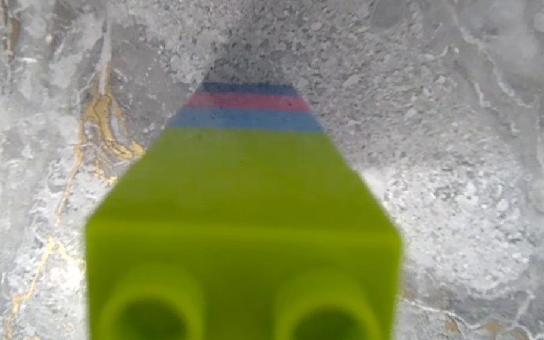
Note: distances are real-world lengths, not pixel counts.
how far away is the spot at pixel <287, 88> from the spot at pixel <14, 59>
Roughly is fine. 9 centimeters
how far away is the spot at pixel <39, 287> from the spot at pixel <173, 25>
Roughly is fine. 10 centimeters
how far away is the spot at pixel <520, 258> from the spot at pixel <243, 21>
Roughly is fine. 12 centimeters
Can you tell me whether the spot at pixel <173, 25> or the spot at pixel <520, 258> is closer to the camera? the spot at pixel <173, 25>
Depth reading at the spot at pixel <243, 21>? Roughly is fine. 12 centimeters
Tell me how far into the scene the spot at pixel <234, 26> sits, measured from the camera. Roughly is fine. 12 centimeters
